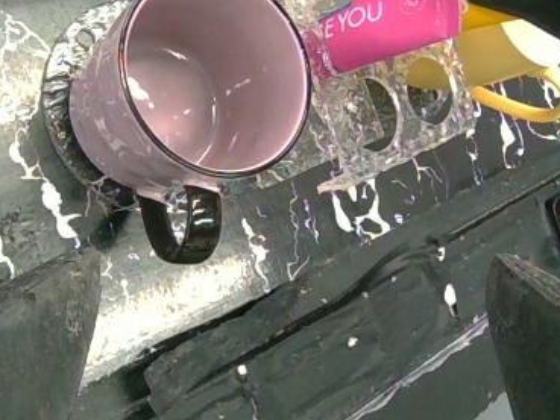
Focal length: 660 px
- Which is farther out, the point at 371,357 or the point at 67,240?
- The point at 371,357.
- What's the camera's distance to the point at 534,360?
- Roughly 0.119 metres.
- Camera distance of the point at 252,341?
- Roughly 0.371 metres.
